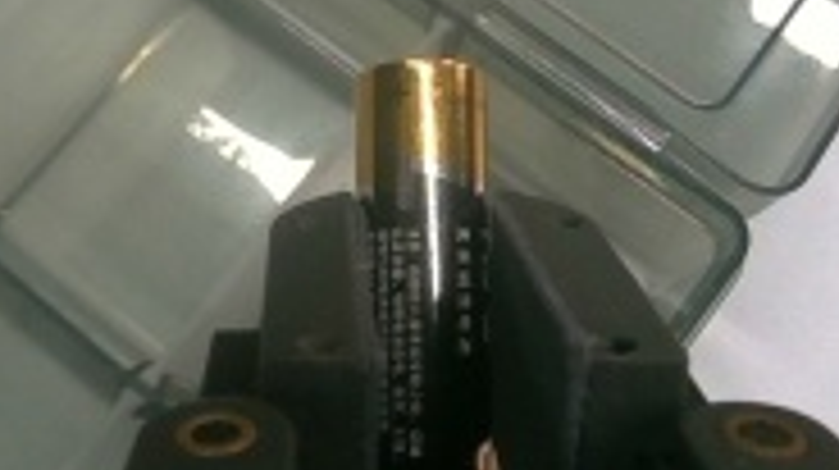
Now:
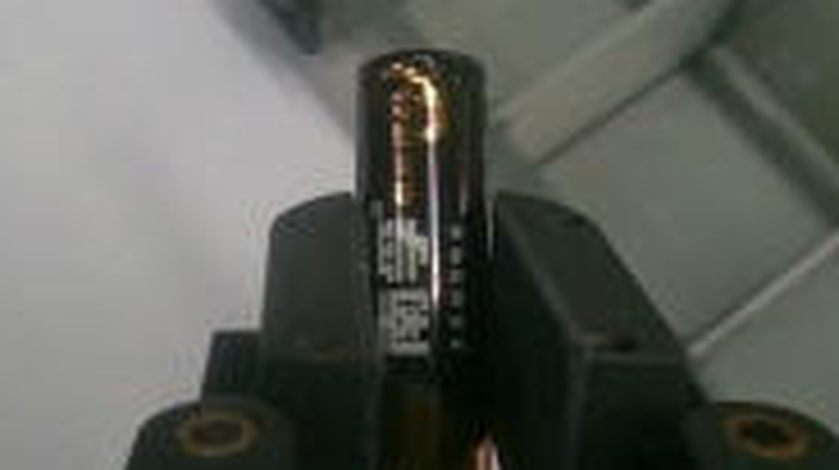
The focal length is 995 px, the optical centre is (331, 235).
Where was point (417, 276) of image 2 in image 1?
moved
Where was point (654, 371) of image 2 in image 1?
on the gripper
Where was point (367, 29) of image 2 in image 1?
out of view
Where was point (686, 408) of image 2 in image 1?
on the gripper
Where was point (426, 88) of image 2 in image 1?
moved
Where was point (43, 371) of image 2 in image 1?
out of view
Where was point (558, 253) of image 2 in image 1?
on the gripper
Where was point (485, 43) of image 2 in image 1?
out of view
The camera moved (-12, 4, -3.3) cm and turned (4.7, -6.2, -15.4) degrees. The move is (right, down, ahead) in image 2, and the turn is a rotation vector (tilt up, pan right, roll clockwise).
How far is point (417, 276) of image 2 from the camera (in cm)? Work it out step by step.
Match in image 1: it moved, so can't triangulate
Depth by eye ≈ 9.5 cm
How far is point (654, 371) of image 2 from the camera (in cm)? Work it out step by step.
Match in image 1: it moves with the camera, so can't triangulate
Depth by eye ≈ 7.1 cm
